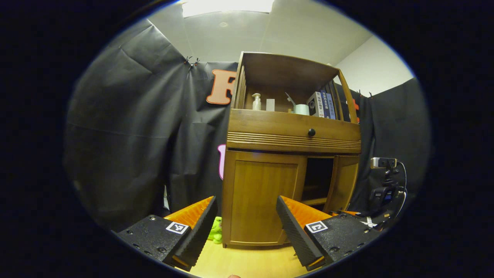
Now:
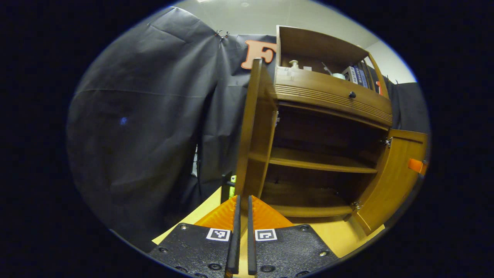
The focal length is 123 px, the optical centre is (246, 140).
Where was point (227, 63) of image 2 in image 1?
[193, 97]
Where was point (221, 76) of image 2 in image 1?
[186, 112]
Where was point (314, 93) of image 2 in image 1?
[268, 137]
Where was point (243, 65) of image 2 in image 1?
[208, 98]
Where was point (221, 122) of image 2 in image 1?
[187, 162]
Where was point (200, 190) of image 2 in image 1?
hidden
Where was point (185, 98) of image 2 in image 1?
[150, 139]
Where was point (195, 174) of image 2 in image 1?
[167, 208]
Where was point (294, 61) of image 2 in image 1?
[256, 95]
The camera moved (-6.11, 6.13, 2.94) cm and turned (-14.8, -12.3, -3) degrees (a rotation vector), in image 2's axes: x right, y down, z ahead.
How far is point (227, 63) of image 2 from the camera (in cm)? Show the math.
Same point in image 1: (193, 97)
Lens distortion: too large to triangulate
Depth ~ 67.4 cm
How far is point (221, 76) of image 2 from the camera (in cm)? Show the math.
Same point in image 1: (186, 112)
Lens distortion: too large to triangulate
Depth ~ 67.7 cm
